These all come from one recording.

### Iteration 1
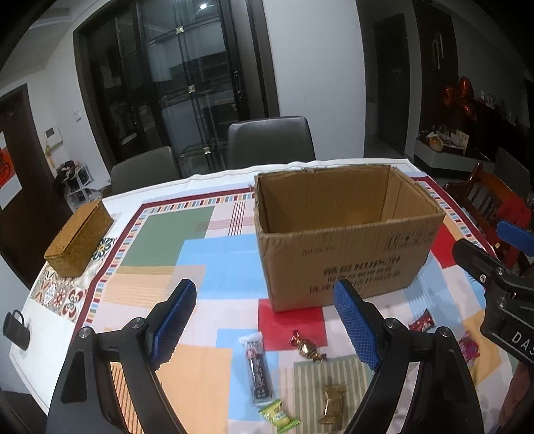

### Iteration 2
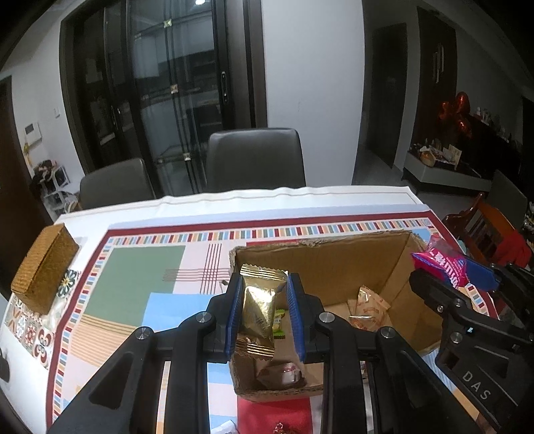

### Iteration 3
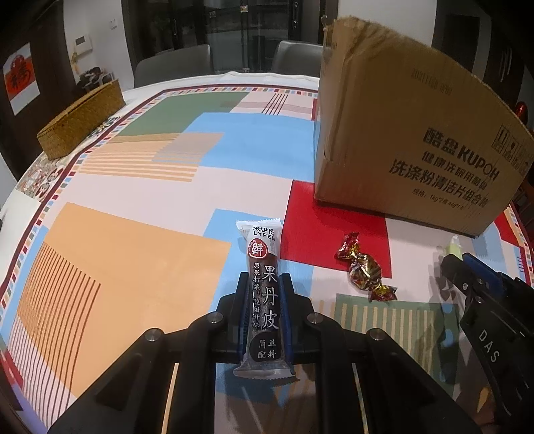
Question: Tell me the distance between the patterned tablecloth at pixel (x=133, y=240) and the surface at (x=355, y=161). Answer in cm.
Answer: approximately 19.7cm

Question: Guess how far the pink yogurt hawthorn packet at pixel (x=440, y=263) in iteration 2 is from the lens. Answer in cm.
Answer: approximately 9.1cm

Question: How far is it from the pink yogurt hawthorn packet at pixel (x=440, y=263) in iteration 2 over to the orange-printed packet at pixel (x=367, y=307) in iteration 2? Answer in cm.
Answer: approximately 18.7cm

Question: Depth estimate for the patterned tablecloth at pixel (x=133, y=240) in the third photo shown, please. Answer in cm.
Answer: approximately 16.0cm

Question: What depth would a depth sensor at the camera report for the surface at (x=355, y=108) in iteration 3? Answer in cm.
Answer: approximately 10.2cm

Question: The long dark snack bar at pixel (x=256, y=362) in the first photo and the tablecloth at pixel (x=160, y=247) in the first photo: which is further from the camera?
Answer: the tablecloth

